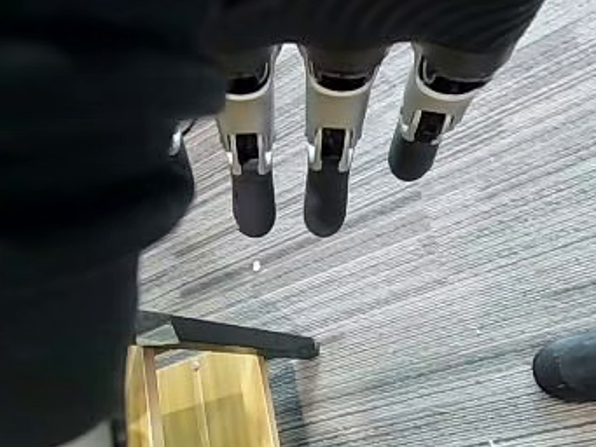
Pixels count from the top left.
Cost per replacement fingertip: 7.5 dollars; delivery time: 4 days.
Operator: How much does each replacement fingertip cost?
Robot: 7.5 dollars
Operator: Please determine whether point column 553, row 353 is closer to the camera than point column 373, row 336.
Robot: yes
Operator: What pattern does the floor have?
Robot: The floor has thin streaky lines in lighter and darker shades of grey.
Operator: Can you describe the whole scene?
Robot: Robotic fingers with dark tips and silvery-grey segments hang over a streaky grey floor, and a large blurry black shape fills the left side. At the bottom left there is a light wooden object beside a dark bar. A dark rounded object is partly visible at the right edge.
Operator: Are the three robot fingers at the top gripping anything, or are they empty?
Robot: The three fingers are empty, with nothing held at their tips.
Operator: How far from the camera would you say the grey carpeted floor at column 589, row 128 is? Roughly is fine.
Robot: 20in
